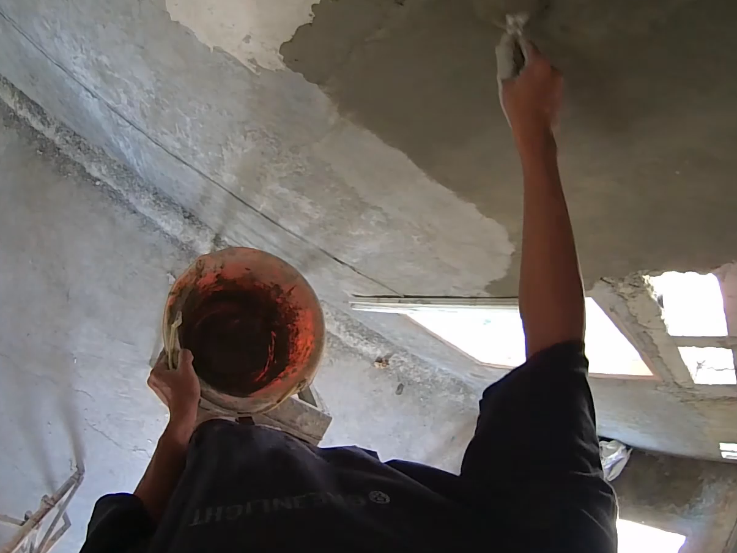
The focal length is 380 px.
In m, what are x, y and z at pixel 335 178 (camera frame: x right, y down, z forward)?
(-0.090, -0.271, 1.014)

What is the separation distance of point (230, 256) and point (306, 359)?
234mm

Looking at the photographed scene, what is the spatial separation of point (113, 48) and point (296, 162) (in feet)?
2.310

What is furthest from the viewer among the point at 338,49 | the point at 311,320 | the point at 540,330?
the point at 311,320

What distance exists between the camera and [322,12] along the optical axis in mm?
492

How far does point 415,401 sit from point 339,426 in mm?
696

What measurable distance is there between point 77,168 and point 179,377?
8.113 feet

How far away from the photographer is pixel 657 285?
76.0 centimetres

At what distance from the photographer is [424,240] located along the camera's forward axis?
3.628 feet

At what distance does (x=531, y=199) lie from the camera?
14.90 inches

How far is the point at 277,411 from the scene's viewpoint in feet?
2.563

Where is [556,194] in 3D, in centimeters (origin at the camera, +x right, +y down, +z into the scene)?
(20.5, -8.4, 36.4)

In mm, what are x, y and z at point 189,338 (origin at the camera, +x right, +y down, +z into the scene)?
(-376, 137, 728)

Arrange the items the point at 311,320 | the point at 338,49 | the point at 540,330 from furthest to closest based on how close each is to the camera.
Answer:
the point at 311,320
the point at 338,49
the point at 540,330

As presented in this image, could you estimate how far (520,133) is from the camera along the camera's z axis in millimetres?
361

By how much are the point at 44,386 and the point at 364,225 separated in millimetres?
2465

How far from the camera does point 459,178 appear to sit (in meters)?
0.761

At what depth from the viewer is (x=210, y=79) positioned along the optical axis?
793 millimetres

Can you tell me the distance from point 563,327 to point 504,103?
252mm

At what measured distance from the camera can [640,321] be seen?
911mm

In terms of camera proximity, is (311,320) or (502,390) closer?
(502,390)

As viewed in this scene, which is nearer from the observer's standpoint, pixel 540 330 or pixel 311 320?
pixel 540 330
